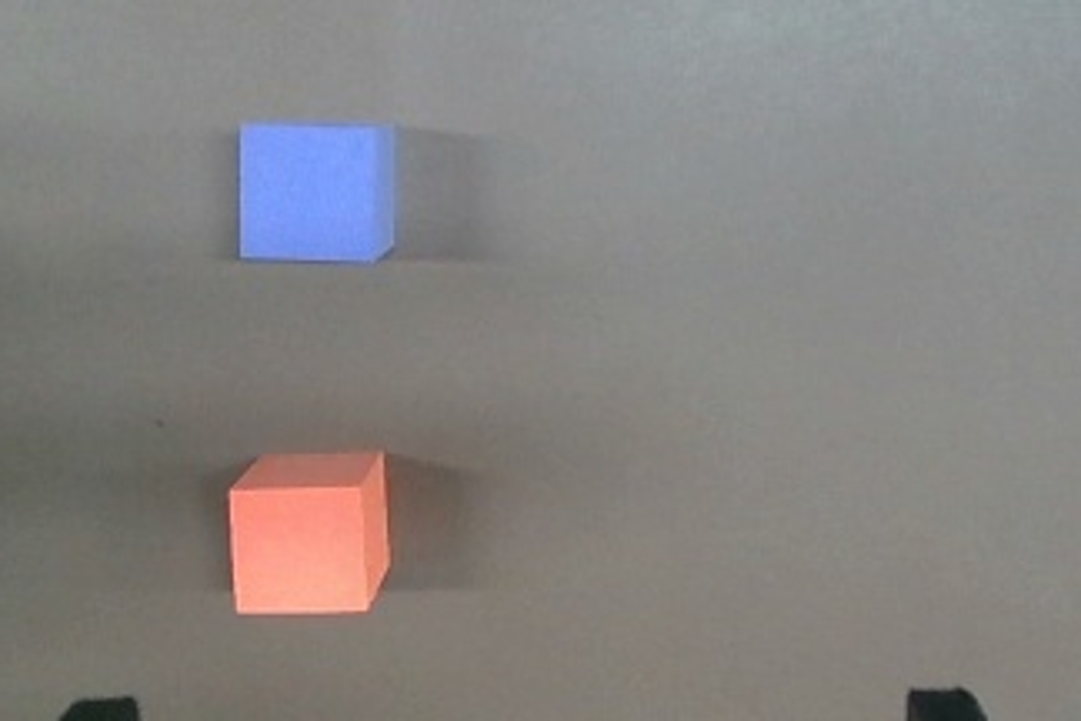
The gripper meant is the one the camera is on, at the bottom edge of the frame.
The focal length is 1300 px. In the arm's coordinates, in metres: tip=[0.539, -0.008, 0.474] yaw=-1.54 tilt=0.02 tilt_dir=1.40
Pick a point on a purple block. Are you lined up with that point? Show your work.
Purple block: pixel (318, 188)
Where the gripper would land: (603, 258)
Offset right in the image ~ -0.125 m
Offset up in the image ~ 0.041 m
Image right, in the arm's axes = (cos(yaw), sin(yaw)) = (cos(-1.54), sin(-1.54)) = (0.031, -1.000)
Image up, in the arm's axes = (-sin(yaw), cos(yaw)) = (1.000, 0.031)
Move = offset right * image right + offset up * image up = -0.125 * (0.031, -1.000) + 0.041 * (1.000, 0.031) = (0.037, 0.126) m
Target = tip + move = (0.539, -0.008) + (0.037, 0.126) = (0.576, 0.118) m
Length of the move = sqrt(0.037**2 + 0.126**2) = 0.131 m
Lined up (within 0.02 m)? 0.131 >= 0.02, so no
